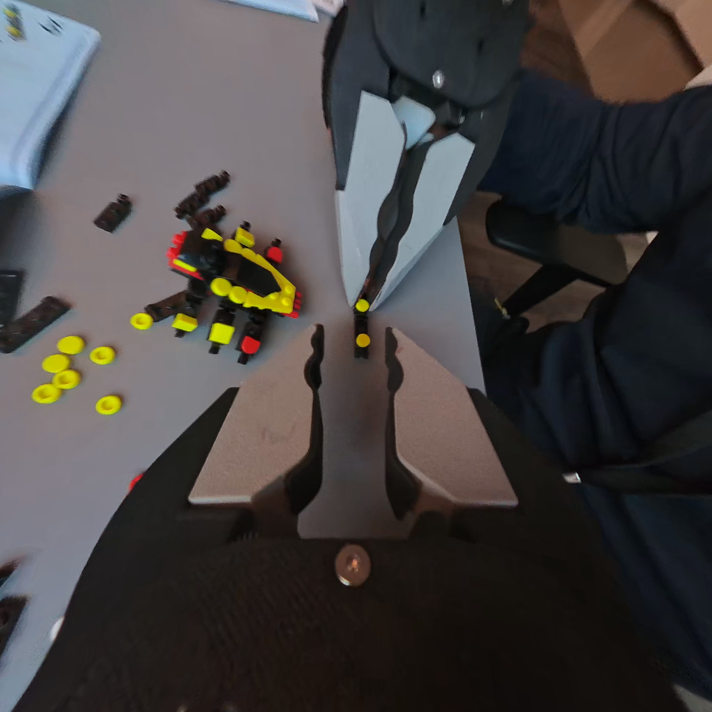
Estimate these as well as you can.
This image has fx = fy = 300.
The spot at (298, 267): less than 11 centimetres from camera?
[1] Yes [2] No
[2]

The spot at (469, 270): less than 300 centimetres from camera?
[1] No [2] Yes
[2]

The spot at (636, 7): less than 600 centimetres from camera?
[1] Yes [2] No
[1]

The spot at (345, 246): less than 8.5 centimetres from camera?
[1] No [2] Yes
[1]

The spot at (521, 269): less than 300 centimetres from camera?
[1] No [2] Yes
[2]

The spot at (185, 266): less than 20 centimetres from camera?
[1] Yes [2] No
[1]

